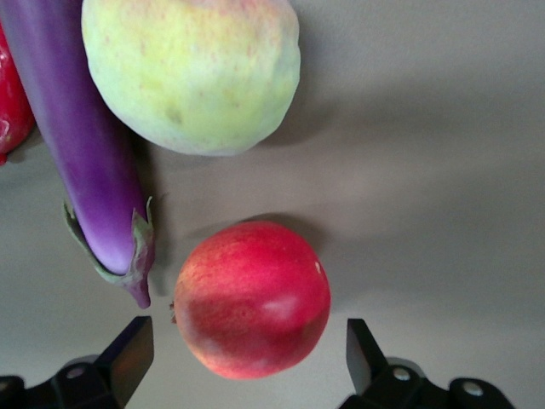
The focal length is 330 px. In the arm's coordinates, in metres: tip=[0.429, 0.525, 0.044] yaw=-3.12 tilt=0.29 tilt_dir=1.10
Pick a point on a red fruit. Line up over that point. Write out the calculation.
Red fruit: pixel (252, 298)
Spot straight below the gripper: (252, 325)
Error right in the image ≈ 0.004 m
Error up in the image ≈ 0.027 m
Image right, in the arm's axes = (cos(yaw), sin(yaw)) = (cos(-3.12), sin(-3.12)) = (-1.000, -0.022)
Image up, in the arm's axes = (-sin(yaw), cos(yaw)) = (0.022, -1.000)
Move = error right × image right + error up × image up = 0.004 × (-1.000, -0.022) + 0.027 × (0.022, -1.000) = (-0.003, -0.027) m
Target = tip + move = (0.429, 0.525) + (-0.003, -0.027) = (0.426, 0.498) m
Length of the move = √((-0.003)² + (-0.027)²) = 0.027 m
Lined up to begin with (within 0.02 m)? 0.027 ≥ 0.02, so no
